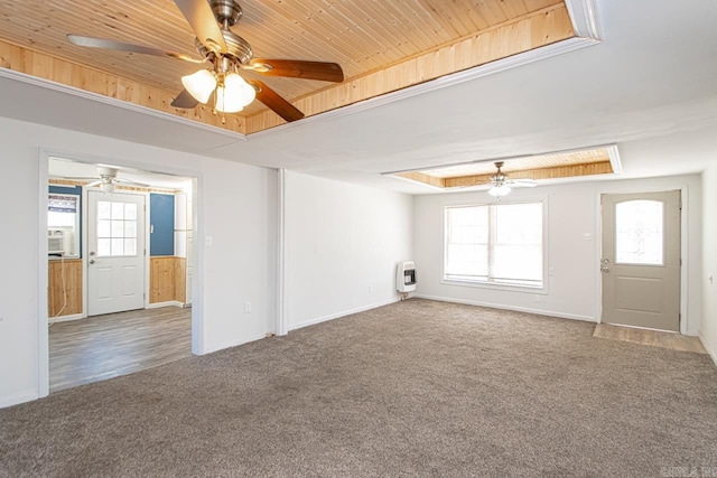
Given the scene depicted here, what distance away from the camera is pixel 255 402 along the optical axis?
293 centimetres

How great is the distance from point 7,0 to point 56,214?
5.10 meters

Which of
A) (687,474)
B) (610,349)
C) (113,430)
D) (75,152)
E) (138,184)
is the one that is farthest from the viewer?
(138,184)

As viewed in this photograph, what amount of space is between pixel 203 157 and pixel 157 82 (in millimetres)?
1539

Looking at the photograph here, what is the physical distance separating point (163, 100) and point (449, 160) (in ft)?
9.97

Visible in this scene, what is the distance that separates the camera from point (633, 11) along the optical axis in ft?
4.60

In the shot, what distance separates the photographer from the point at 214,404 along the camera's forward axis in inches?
114

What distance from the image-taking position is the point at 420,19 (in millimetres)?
1917

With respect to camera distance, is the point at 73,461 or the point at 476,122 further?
the point at 476,122

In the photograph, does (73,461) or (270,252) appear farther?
(270,252)

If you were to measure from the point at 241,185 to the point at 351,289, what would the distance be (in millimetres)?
2698

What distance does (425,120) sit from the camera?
2.79 meters

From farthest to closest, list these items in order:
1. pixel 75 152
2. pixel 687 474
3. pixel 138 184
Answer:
pixel 138 184 → pixel 75 152 → pixel 687 474

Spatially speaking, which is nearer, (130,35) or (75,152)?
(130,35)

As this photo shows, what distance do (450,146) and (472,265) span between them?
13.7 ft

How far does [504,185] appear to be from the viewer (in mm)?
5352

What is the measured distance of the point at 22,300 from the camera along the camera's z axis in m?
2.96

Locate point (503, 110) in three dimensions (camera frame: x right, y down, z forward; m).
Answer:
(1.04, -0.92, 2.55)

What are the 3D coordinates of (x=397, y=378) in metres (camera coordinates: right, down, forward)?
(0.37, 1.34, 3.42)

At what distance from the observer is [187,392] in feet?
10.2

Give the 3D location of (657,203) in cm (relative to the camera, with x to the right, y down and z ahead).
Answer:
(443, -53, 530)

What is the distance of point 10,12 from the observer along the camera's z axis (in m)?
1.85

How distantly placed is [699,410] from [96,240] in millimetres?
7886
